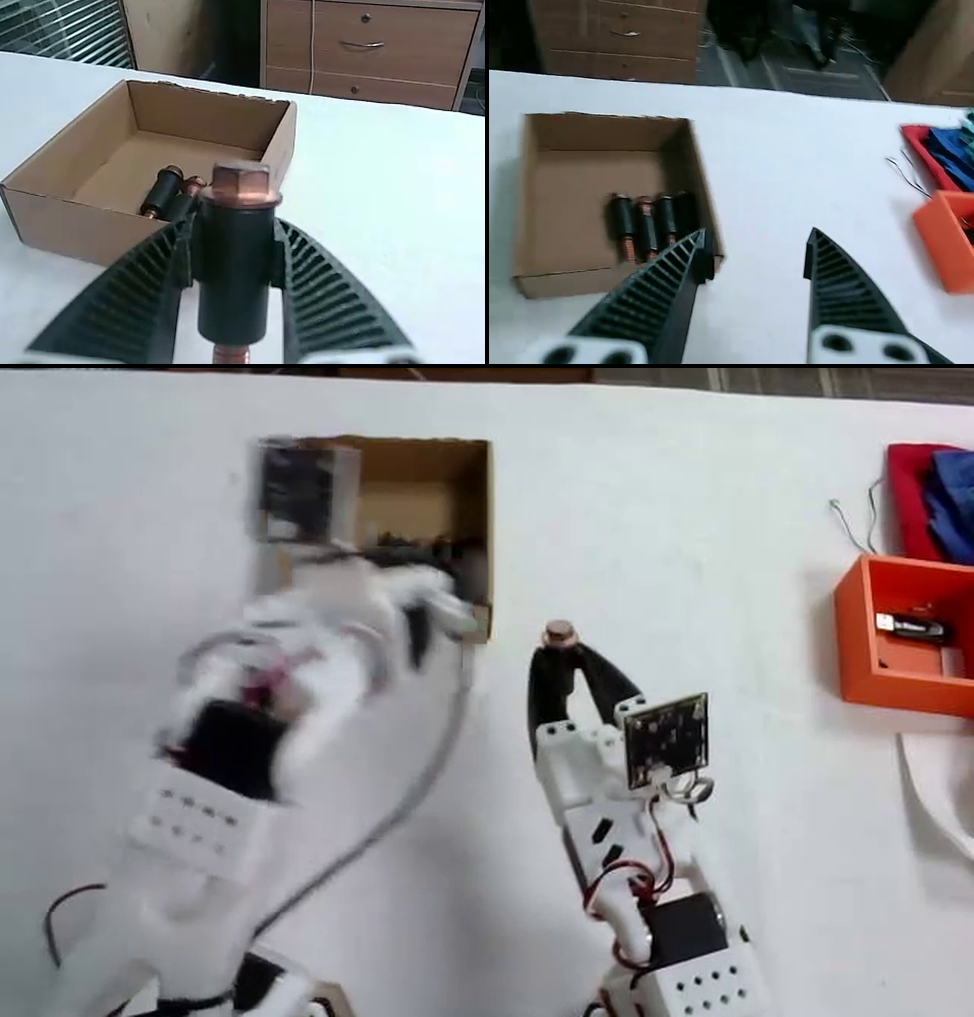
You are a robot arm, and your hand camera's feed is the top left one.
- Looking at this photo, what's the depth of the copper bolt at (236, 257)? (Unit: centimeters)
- 12.6 cm.
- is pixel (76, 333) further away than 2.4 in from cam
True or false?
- True
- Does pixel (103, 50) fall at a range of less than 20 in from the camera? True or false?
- False
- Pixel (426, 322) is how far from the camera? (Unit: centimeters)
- About 26.1 cm from the camera.
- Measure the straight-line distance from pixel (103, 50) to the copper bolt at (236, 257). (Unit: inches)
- It's about 55.6 in.
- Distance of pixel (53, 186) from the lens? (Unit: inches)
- That's 12.5 in.
